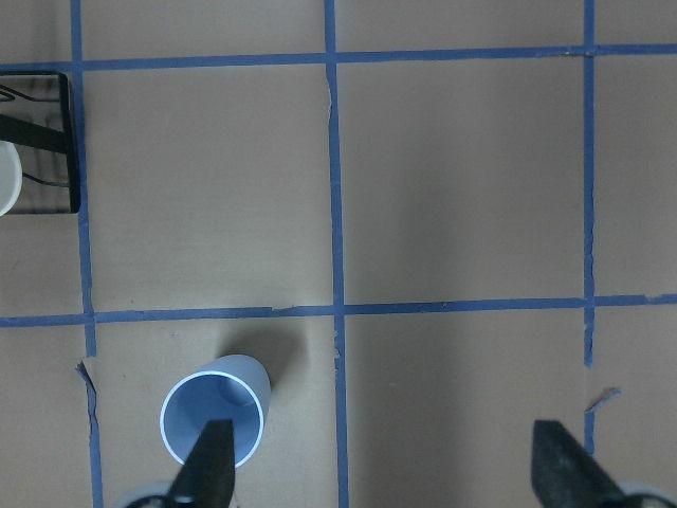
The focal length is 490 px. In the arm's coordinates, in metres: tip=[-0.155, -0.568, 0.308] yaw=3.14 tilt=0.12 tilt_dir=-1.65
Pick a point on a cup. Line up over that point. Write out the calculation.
Cup: at (229, 388)
Spot straight below the gripper: (354, 317)
Offset right in the picture ≈ -0.123 m
Offset up in the picture ≈ -0.066 m
Picture right, in the arm's axes = (cos(yaw), sin(yaw)) = (cos(3.14), sin(3.14)) = (-1.000, 0.002)
Picture up, in the arm's axes = (-sin(yaw), cos(yaw)) = (-0.002, -1.000)
Move = offset right * picture right + offset up * picture up = -0.123 * (-1.000, 0.002) + (-0.066) * (-0.002, -1.000) = (0.123, 0.066) m
Goal = tip + move = (-0.155, -0.568) + (0.123, 0.066) = (-0.032, -0.502) m
Distance to move = sqrt(0.123^2 + 0.066^2) = 0.140 m
Already lined up (within 0.02 m)? 0.140 >= 0.02, so no
